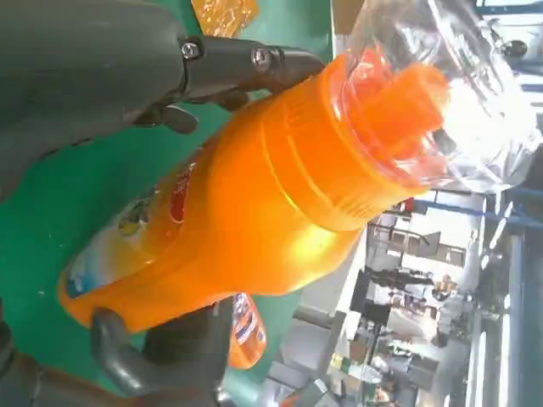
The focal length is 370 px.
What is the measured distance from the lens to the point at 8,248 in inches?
9.84

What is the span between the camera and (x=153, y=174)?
1.225ft

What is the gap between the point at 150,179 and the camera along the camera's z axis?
1.217 ft

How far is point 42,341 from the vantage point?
28.5cm

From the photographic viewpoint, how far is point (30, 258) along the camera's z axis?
0.266 m

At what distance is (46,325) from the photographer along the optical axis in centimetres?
28.6

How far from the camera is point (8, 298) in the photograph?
10.07 inches

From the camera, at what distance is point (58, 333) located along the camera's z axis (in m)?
0.297
